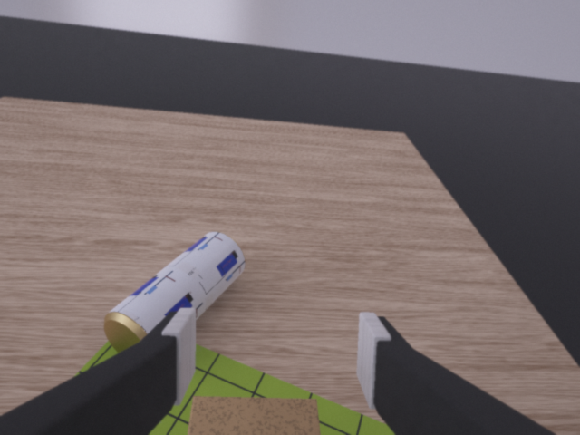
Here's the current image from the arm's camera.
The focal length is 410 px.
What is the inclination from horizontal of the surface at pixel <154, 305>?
roughly 19°
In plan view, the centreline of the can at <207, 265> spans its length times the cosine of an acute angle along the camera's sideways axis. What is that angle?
roughly 63°
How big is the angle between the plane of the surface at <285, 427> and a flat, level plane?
roughly 0°
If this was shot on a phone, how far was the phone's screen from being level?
roughly 56°
